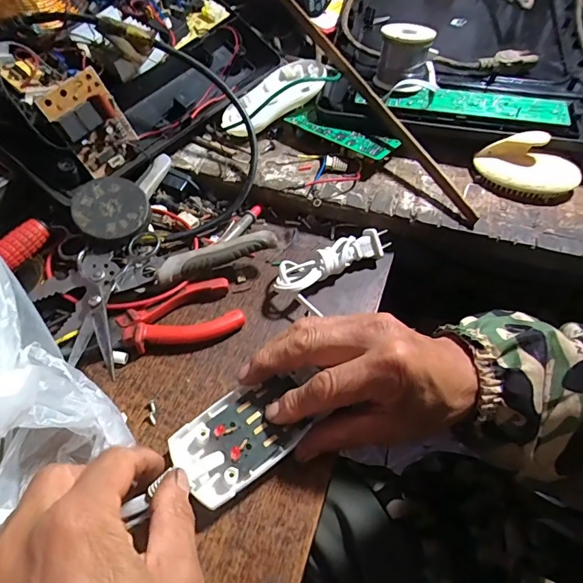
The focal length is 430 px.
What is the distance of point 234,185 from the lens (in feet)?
1.35

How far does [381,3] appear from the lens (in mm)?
714

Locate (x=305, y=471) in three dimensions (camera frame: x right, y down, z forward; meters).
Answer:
(0.009, 0.113, 0.269)

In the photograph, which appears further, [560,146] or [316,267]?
[560,146]

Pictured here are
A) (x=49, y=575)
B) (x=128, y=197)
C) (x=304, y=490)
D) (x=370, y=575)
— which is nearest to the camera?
(x=49, y=575)

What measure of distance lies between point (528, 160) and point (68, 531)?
0.45 meters

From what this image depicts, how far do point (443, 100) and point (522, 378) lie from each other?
1.002 feet

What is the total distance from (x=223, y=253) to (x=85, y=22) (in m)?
0.24

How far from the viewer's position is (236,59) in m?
0.48

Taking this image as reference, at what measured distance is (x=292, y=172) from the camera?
419mm

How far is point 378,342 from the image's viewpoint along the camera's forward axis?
26.0 cm

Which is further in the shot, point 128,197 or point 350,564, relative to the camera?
point 350,564

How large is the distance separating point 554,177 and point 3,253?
47.8 centimetres

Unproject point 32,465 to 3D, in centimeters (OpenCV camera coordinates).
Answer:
(-15.7, 10.5, 26.3)

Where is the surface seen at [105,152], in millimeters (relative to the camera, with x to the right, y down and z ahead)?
(-169, -126, 391)

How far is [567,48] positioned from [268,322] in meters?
0.49

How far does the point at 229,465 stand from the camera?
26.5 cm

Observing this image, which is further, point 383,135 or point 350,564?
point 350,564

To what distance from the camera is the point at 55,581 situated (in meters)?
0.16

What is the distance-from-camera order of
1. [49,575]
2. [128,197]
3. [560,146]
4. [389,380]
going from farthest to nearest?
[560,146], [128,197], [389,380], [49,575]

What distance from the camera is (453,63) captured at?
0.48 meters

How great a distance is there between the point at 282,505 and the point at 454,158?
358mm

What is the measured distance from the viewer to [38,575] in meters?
0.17
